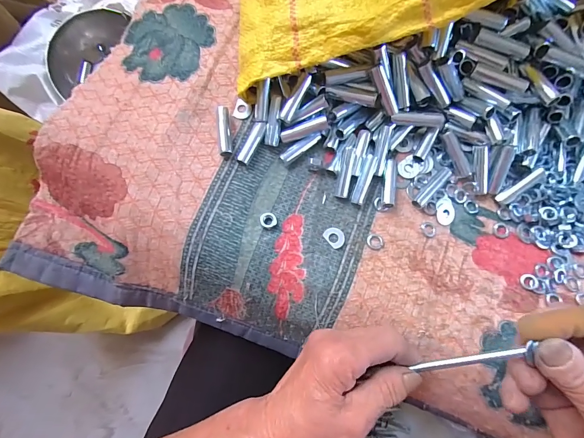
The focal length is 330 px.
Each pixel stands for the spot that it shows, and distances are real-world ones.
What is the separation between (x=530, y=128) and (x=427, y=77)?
97mm

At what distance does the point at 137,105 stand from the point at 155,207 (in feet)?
0.313

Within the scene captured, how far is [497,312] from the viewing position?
0.877 feet

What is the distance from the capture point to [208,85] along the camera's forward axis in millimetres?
292

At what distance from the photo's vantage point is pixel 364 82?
0.281 meters

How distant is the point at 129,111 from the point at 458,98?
11.17 inches

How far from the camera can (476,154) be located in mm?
281

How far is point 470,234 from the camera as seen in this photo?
0.286m

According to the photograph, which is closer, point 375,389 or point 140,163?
point 375,389

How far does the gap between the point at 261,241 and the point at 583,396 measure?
223mm

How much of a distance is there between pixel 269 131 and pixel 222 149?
43 millimetres

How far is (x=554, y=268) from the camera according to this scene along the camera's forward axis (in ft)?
0.910

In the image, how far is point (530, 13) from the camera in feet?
0.837

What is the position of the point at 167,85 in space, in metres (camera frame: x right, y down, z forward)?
(-0.112, -0.120, 0.293)

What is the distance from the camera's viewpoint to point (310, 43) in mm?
236

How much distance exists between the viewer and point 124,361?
702 mm

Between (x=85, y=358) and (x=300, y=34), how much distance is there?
0.767m

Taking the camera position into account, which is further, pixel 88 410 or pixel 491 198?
pixel 88 410

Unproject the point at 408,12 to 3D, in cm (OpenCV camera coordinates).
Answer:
(7.7, -13.7, 21.6)

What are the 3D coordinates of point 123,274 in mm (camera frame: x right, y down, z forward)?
(-149, 49, 289)

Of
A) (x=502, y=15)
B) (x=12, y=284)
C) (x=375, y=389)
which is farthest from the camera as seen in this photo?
(x=12, y=284)

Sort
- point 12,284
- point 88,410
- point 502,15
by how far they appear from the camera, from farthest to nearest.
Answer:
point 88,410
point 12,284
point 502,15
